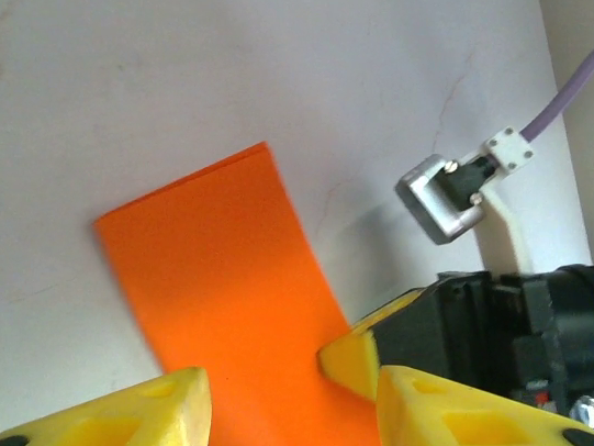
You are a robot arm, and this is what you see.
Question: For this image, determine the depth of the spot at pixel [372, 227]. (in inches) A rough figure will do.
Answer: 11 inches

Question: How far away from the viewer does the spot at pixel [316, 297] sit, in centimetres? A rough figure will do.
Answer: 24 centimetres

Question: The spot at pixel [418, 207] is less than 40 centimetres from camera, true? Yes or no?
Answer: yes

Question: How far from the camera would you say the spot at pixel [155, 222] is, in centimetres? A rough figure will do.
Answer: 18 centimetres

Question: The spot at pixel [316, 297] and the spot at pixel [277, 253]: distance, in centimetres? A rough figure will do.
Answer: 4 centimetres

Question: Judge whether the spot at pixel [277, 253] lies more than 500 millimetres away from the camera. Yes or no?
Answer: no

